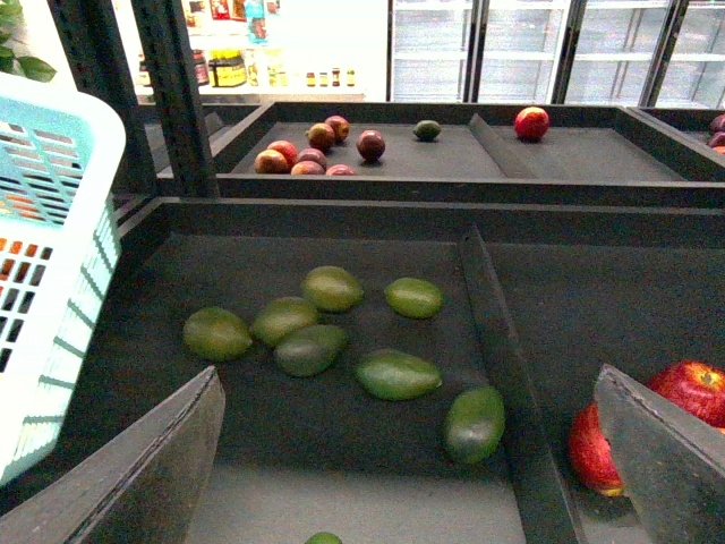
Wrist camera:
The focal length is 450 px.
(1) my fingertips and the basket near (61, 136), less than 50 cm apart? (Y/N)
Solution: Y.
